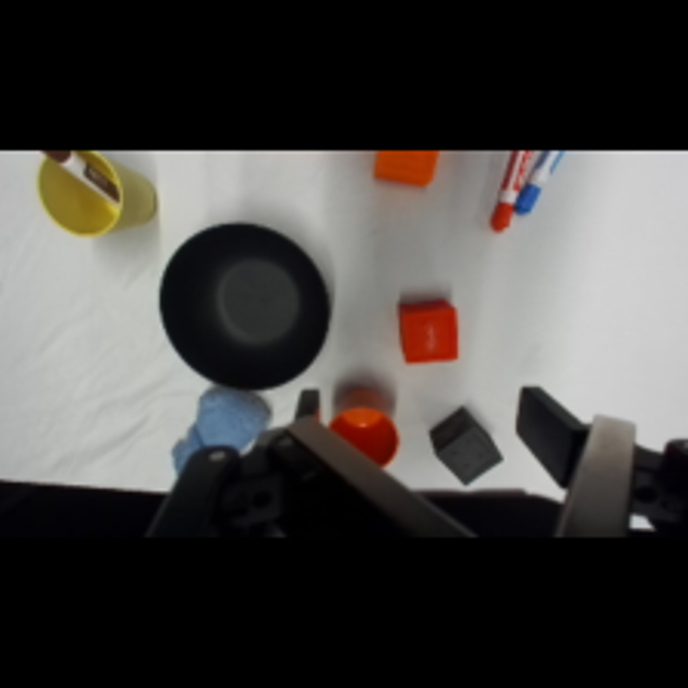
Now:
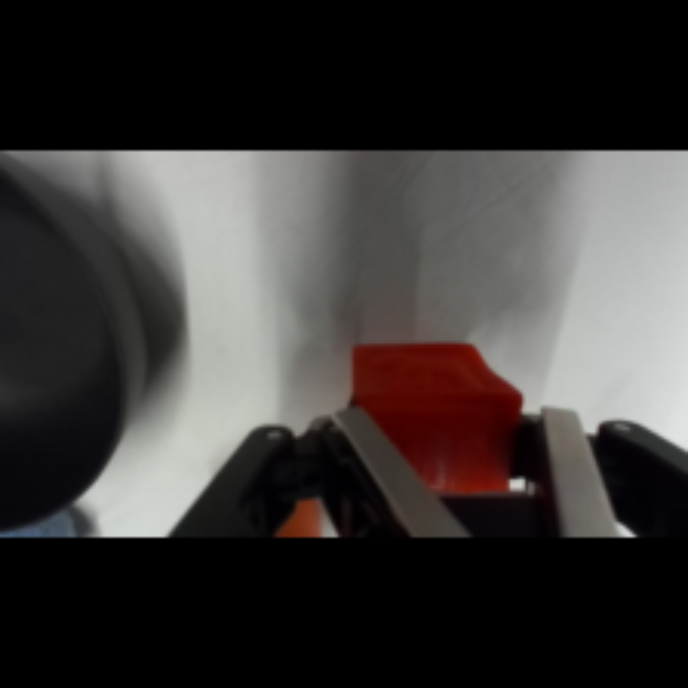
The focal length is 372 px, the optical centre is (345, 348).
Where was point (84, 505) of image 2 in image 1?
[268, 398]
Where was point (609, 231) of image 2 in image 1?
[522, 275]
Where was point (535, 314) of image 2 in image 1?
[490, 311]
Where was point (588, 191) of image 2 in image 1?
[511, 258]
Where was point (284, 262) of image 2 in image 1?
[378, 284]
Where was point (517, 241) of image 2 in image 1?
[481, 278]
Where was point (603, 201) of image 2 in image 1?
[518, 262]
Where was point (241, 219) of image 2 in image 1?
[362, 266]
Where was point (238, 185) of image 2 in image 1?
[362, 252]
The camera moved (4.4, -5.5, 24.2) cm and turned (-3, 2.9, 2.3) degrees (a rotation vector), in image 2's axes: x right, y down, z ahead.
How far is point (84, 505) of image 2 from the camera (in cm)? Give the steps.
Match in image 1: (268, 398)
Lens distortion: small
With the camera's turn undone = (268, 398) rotated by (3, -2.9, -2.3) degrees = (250, 382)
Parallax in x = 250 - 84 = 166 px
Pixels from centre = 250 - 345 = -95 px
Depth = (focal length * move right - pixels from centre * move ahead) / parallax = (372 * 4.4 - (-95) * 24.2) / 166 = (1636.8 - (-2299)) / 166 = 3935.8 / 166 = 23.7 cm
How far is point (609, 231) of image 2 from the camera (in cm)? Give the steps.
Match in image 1: (522, 275)
Lens distortion: small
With the camera's turn undone = (522, 275) rotated by (3, -2.9, -2.3) degrees = (498, 250)
Parallax in x = 498 - 609 = -111 px
Pixels from centre = 498 - 345 = 153 px
Depth = (focal length * move right - pixels from centre * move ahead) / parallax = (372 * 4.4 - 153 * 24.2) / (-111) = (1636.8 - 3702.6) / (-111) = -2065.8 / (-111) = 18.6 cm
